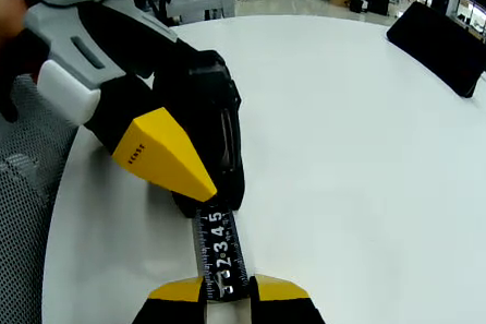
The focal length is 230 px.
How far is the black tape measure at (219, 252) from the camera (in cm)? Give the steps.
Real span ≈ 2.3 cm
Edges: (200, 257), (240, 247)
Span in pixels = √((240 − 200)² + (257 − 247)²) = 41 px
Depth = focal length × real span ÷ span in pixels = 230 × 2.3 ÷ 41 = 12.9 cm
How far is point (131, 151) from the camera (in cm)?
9.4
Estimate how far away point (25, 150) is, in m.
0.165
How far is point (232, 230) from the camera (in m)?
0.129
